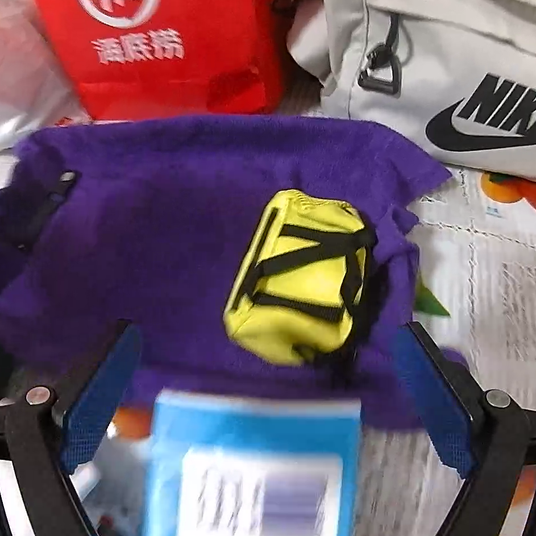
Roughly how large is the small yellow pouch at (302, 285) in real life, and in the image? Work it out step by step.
Actual span: about 10.3 cm
Opposite edges: (275, 363), (333, 200)
Span in pixels = sqrt((333 - 275)^2 + (363 - 200)^2) = 173 px
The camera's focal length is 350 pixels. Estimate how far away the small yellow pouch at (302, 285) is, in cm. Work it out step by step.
Distance = focal length * actual span / span in pixels = 350 * 10.3 / 173 = 20.8 cm
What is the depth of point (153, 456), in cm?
12.2
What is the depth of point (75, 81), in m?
0.320
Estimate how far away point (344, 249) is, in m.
0.198
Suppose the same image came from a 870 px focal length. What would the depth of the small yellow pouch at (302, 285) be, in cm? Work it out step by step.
Distance = focal length * actual span / span in pixels = 870 * 10.3 / 173 = 51.8 cm
